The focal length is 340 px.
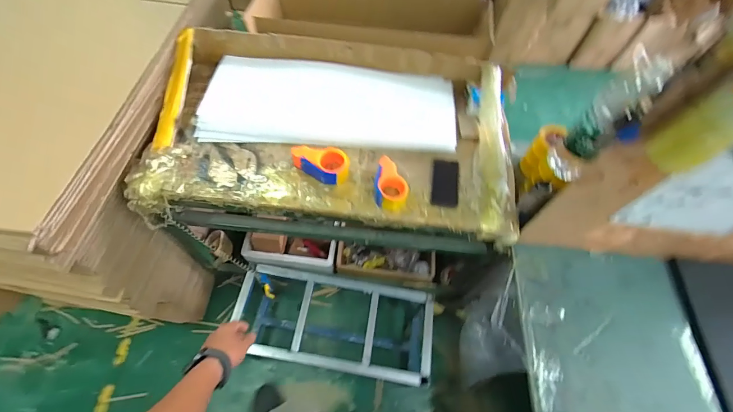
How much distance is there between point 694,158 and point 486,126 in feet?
1.724

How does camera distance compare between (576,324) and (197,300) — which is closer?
(576,324)

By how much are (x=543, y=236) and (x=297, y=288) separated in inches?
41.60

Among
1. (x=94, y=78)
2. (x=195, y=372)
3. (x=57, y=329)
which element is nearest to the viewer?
(x=195, y=372)

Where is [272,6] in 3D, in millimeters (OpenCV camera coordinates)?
(-342, -727, 1239)

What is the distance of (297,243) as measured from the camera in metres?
1.558

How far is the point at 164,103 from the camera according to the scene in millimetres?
997

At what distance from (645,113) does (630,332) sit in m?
0.693

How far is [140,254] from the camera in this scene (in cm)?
107.8

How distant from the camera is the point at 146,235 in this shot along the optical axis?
1087 mm

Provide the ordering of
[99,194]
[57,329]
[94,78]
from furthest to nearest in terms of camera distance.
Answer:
[57,329] → [94,78] → [99,194]

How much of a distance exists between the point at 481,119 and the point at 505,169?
0.584 feet

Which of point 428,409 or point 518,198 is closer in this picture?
point 518,198

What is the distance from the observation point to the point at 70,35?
1.166 metres

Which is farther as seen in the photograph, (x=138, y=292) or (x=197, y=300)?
(x=197, y=300)

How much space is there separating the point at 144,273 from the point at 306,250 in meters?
0.632

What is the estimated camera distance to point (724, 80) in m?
0.493

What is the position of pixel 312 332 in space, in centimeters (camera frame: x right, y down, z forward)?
(-22.8, 53.0, 143.1)

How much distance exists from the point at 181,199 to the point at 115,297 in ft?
1.276

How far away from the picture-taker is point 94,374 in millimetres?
1365

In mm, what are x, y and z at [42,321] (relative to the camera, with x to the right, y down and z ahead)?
(-1361, 485, 1431)

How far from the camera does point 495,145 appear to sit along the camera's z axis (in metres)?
1.029

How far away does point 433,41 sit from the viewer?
120.6cm
